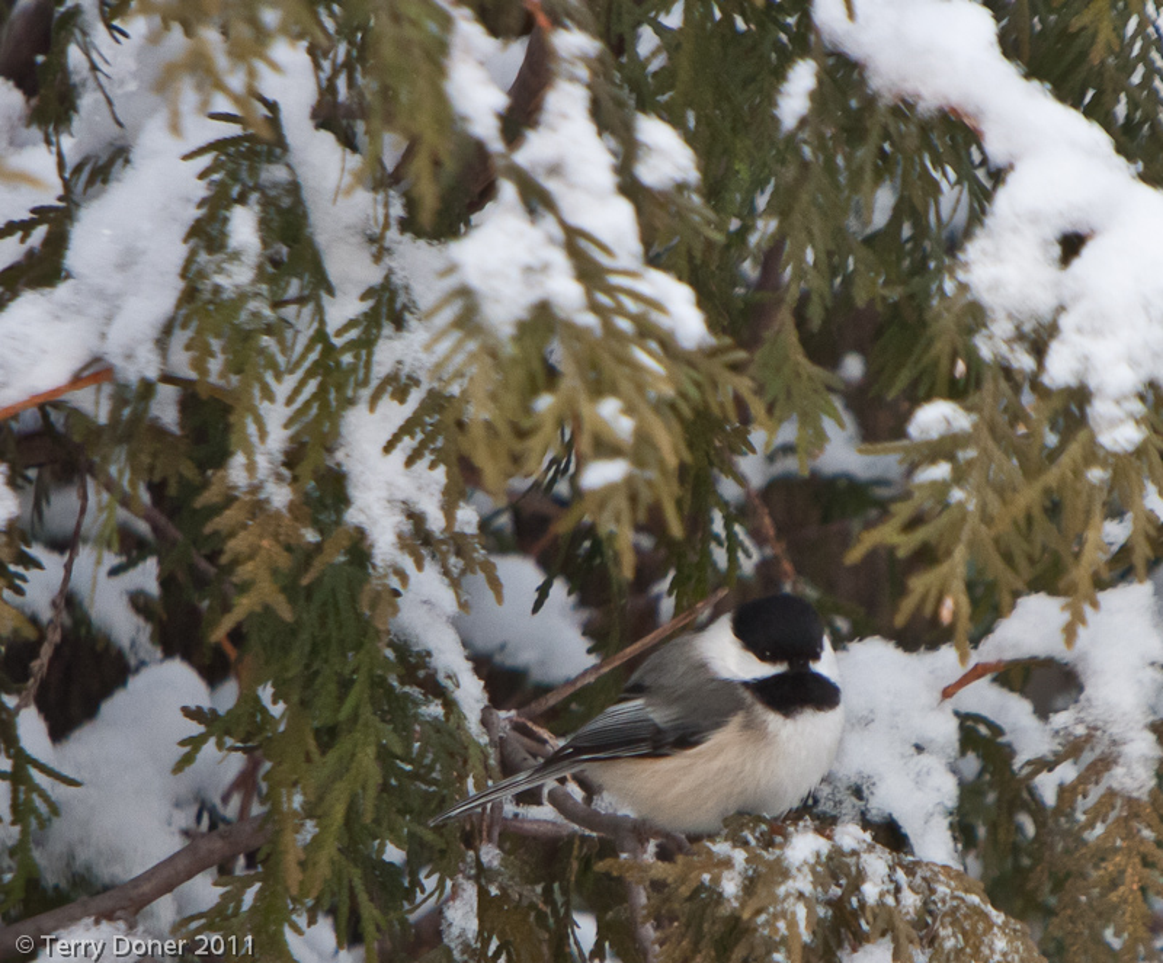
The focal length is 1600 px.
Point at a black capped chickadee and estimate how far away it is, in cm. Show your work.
Location: (710, 725)
Edges: (433, 824), (835, 667)
Apparent span = √((835 - 433)² + (824 - 667)²) = 432 px
True span ≈ 11.5 cm
Distance from the camera = focal length × true span / apparent span = 1600 × 11.5 / 432 = 42.6 cm
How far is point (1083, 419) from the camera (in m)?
0.323
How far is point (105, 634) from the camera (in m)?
0.468
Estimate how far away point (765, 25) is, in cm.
37.0
